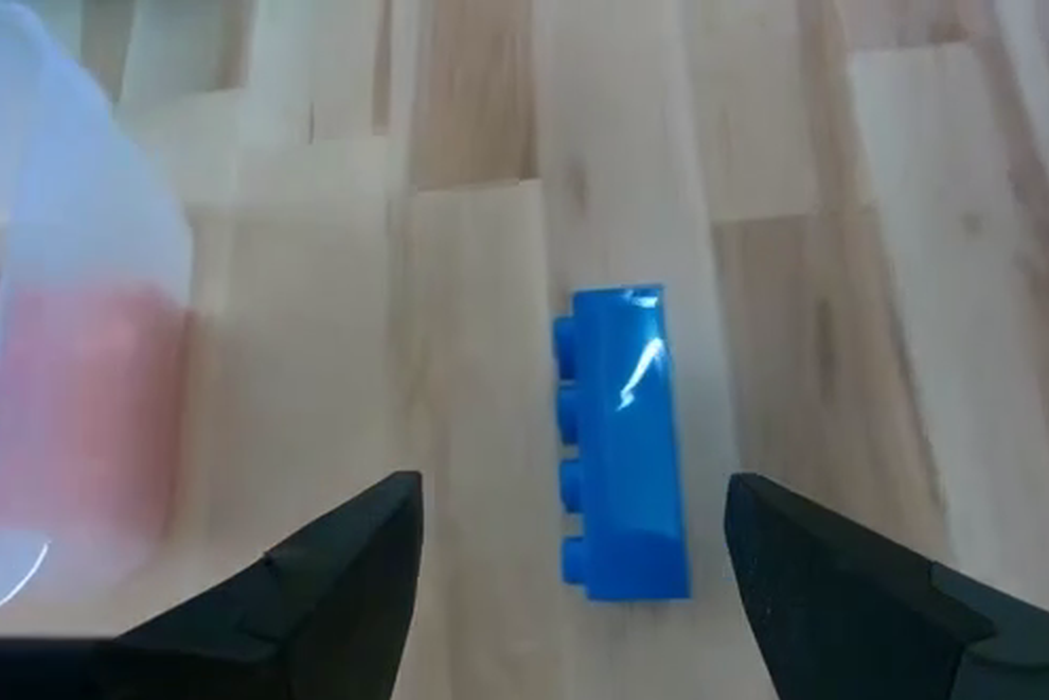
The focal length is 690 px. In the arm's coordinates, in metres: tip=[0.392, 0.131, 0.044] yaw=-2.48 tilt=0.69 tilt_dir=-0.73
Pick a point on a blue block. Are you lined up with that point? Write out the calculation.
Blue block: pixel (624, 444)
Going straight down, the gripper lands at: (596, 528)
Offset right in the image ~ 0.006 m
Offset up in the image ~ 0.016 m
Image right, in the arm's axes = (cos(yaw), sin(yaw)) = (cos(-2.48), sin(-2.48)) = (-0.789, -0.614)
Image up, in the arm's axes = (-sin(yaw), cos(yaw)) = (0.614, -0.789)
Move = offset right * image right + offset up * image up = 0.006 * (-0.789, -0.614) + 0.016 * (0.614, -0.789) = (0.005, -0.016) m
New position = tip + move = (0.392, 0.131) + (0.005, -0.016) = (0.397, 0.115) m
Length of the move = sqrt(0.005**2 + (-0.016)**2) = 0.017 m
Lined up (within 0.02 m)? 0.017 < 0.02, so yes
